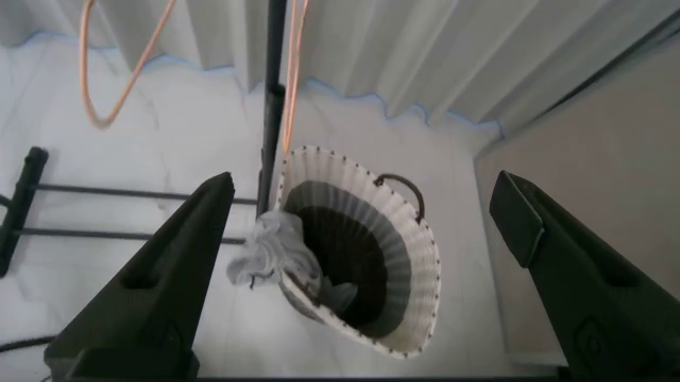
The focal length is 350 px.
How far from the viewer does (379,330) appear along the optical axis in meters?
0.917

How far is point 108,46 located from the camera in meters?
1.298

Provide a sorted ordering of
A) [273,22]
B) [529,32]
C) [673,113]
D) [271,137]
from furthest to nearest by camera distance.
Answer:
1. [529,32]
2. [673,113]
3. [271,137]
4. [273,22]

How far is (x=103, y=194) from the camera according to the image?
1113 millimetres

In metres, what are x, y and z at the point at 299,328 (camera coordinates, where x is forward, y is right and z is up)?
(1.105, -0.121, -0.444)

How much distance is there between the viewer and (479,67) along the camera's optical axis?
1203 mm

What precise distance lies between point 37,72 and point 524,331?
1.949 metres

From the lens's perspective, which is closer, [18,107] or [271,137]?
[271,137]

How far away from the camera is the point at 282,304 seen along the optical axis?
1121 millimetres

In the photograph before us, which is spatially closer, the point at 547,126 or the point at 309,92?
the point at 547,126

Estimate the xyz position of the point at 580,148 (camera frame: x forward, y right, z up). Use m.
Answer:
(1.070, 0.771, 0.136)

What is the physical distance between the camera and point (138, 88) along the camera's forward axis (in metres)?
1.273

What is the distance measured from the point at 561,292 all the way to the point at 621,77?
1164mm

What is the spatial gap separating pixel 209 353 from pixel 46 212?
2.213ft

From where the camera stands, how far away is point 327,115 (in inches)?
56.38

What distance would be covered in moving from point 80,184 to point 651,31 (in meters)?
1.847

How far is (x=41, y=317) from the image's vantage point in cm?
95.6

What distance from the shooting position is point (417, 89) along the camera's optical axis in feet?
4.459

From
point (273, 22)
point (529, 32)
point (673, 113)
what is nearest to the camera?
point (273, 22)

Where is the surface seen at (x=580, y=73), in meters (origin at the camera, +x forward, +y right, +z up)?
(1.227, 0.886, 0.426)

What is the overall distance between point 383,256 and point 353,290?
0.581ft

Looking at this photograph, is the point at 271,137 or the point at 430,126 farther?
the point at 430,126

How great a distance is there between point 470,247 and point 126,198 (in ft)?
4.137
